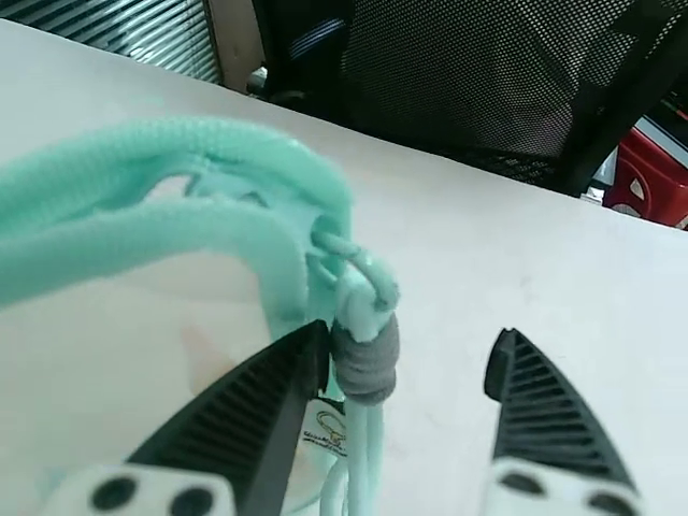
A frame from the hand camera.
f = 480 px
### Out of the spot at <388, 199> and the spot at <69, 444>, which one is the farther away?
the spot at <388, 199>

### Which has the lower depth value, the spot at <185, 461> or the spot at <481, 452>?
the spot at <185, 461>

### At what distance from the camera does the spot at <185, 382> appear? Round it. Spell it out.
twenty-eight centimetres

